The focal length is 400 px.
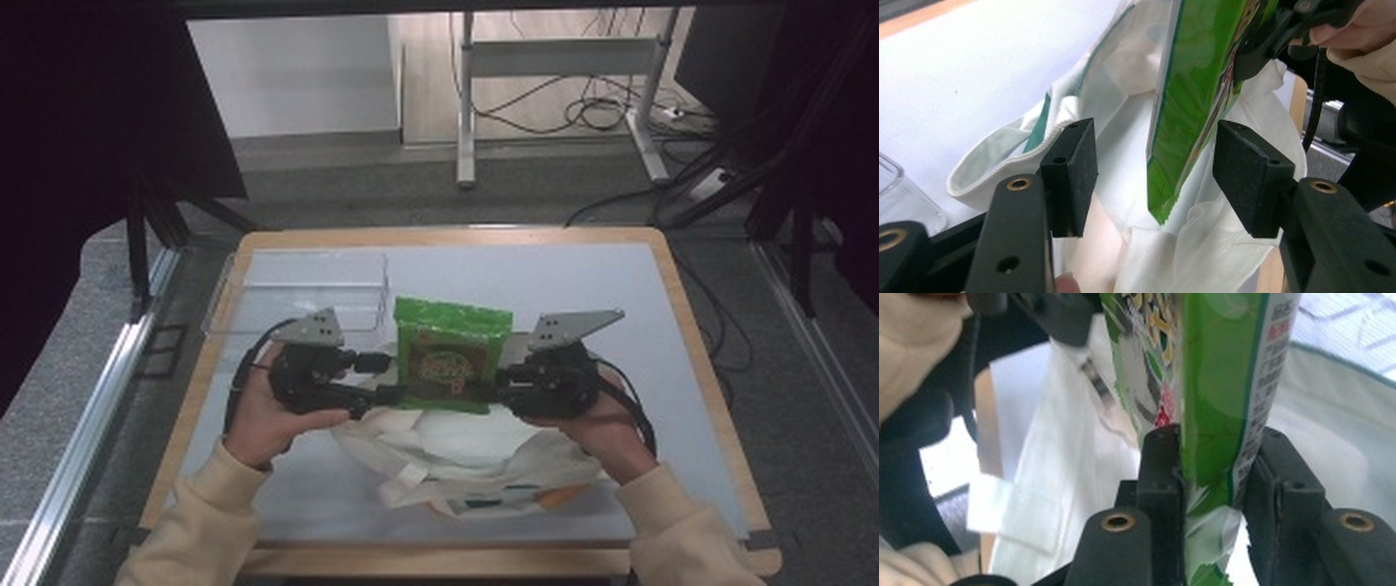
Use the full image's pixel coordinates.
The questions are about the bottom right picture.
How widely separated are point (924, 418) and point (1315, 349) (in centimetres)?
40.4

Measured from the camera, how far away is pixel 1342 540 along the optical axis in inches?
2.43

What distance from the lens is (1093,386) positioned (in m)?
0.264

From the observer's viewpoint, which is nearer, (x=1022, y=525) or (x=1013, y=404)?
(x=1022, y=525)

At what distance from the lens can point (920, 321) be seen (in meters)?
0.259

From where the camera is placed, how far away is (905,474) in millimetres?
472

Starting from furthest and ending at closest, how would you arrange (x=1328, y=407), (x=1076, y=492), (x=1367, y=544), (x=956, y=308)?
(x=956, y=308) → (x=1076, y=492) → (x=1328, y=407) → (x=1367, y=544)

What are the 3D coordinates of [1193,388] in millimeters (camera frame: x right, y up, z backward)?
(9, 8, -65)

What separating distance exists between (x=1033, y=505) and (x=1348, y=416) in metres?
0.144

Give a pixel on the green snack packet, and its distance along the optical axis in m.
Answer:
(1204, 332), 0.058 m

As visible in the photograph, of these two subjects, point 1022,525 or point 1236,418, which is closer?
point 1236,418

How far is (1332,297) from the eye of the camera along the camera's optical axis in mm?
403

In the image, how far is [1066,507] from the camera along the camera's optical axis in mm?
201

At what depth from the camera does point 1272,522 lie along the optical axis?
75 mm

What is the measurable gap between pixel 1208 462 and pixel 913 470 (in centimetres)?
47.9

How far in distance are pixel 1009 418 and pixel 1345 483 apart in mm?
315

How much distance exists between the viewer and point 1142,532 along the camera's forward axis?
0.221 ft

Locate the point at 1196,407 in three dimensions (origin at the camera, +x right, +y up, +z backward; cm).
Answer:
(1.0, 0.6, -6.8)
